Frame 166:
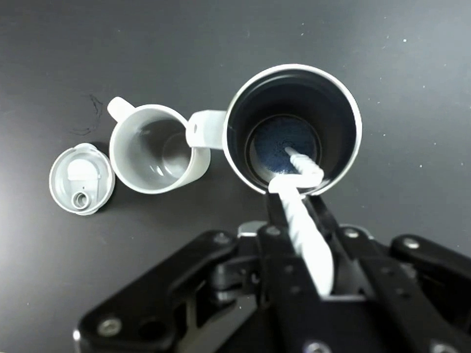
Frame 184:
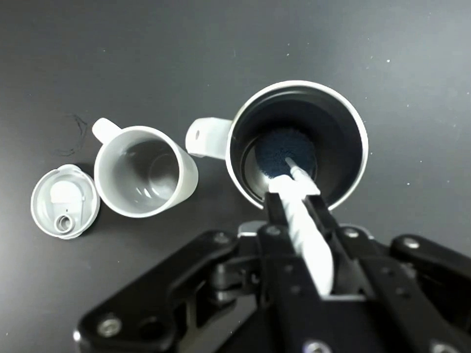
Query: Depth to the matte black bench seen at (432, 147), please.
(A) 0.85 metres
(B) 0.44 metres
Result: B
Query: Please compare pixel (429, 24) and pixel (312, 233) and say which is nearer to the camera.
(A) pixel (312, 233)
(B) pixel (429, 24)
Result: A
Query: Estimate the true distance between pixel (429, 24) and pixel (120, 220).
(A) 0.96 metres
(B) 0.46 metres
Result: B
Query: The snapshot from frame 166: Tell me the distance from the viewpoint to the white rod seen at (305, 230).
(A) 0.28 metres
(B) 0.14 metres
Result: B
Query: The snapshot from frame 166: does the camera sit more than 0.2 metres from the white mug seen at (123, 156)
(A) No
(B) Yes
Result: B
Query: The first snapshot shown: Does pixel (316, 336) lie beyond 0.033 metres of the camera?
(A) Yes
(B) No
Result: A
